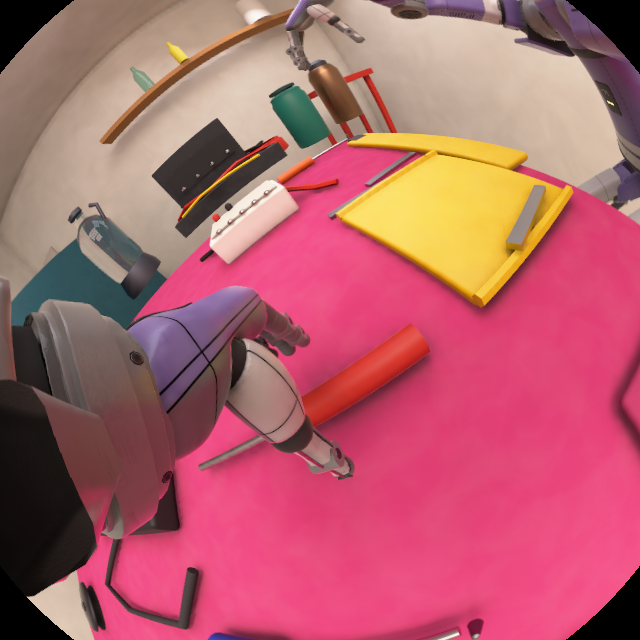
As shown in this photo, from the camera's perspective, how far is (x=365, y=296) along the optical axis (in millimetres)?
282

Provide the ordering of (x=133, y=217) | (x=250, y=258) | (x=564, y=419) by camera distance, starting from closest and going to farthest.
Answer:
(x=564, y=419) → (x=250, y=258) → (x=133, y=217)

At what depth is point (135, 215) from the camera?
6.144 feet

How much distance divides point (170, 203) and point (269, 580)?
278.1 cm

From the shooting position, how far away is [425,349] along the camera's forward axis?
0.616 ft

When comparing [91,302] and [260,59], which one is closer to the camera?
[91,302]

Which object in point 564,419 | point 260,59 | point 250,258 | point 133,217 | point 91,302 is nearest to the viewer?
point 564,419

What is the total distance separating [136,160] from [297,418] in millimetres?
2808

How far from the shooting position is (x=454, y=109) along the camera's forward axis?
1.160 m

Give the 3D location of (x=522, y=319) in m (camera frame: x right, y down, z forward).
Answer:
(0.185, 0.000, 0.168)

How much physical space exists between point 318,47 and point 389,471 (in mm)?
3155

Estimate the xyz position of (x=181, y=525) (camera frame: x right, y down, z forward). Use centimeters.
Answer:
(-19.3, 28.6, 21.3)

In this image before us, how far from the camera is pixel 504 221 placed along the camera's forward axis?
213mm

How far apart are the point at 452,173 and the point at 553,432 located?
38.7cm

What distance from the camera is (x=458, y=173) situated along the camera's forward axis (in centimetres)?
30.3

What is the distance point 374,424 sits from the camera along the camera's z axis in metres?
0.195

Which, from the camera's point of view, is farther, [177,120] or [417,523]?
[177,120]

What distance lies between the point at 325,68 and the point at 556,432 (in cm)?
163.1

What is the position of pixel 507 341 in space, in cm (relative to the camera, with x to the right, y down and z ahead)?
(16.4, 1.9, 16.8)

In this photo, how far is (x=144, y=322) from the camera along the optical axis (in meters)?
0.062

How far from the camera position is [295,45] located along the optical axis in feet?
0.726

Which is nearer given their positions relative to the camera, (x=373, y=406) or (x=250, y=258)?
(x=373, y=406)

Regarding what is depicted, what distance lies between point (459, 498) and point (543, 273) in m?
0.226
